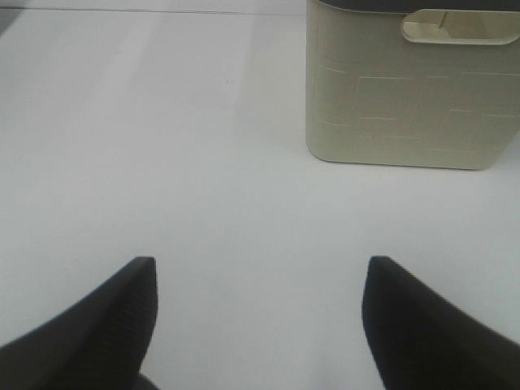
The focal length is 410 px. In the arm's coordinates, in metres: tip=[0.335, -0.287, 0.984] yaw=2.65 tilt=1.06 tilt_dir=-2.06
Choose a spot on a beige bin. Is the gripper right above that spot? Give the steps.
Beige bin: pixel (409, 98)
Spot straight below the gripper: below the image
Error right in the image ≈ 0.142 m
Error up in the image ≈ 0.243 m
Image right, in the arm's axes = (cos(yaw), sin(yaw)) = (cos(2.65), sin(2.65)) = (-0.882, 0.472)
Image up, in the arm's axes = (-sin(yaw), cos(yaw)) = (-0.472, -0.882)
Move = error right × image right + error up × image up = 0.142 × (-0.882, 0.472) + 0.243 × (-0.472, -0.882) = (-0.240, -0.147) m
Goal = tip + move = (0.335, -0.287) + (-0.240, -0.147) = (0.095, -0.434) m
Distance to move = √((-0.240)² + (-0.147)²) = 0.281 m
Lined up (within 0.02 m)? 0.281 ≥ 0.02, so no
